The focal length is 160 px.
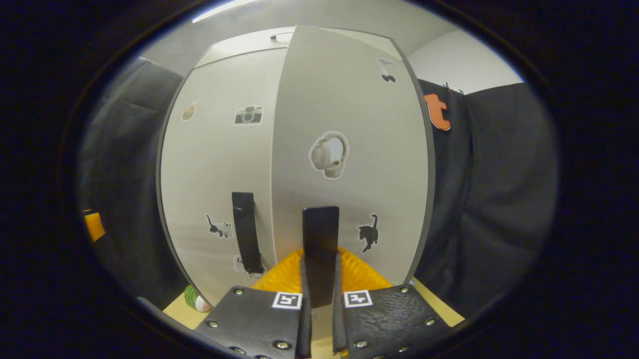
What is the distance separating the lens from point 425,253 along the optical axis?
0.22 m

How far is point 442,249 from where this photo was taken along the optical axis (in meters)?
0.22

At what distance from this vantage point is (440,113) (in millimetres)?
180

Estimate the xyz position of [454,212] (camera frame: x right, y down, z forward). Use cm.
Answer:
(22.9, 5.6, 20.0)

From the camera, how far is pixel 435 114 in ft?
0.59

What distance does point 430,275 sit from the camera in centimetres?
23.3

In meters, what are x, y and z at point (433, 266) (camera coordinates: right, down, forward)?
(0.237, 0.197, 0.229)

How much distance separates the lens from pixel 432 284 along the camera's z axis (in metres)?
0.23

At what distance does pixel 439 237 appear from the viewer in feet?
0.69

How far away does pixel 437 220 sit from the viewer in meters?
0.20

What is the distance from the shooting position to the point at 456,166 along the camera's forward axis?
18.8 centimetres
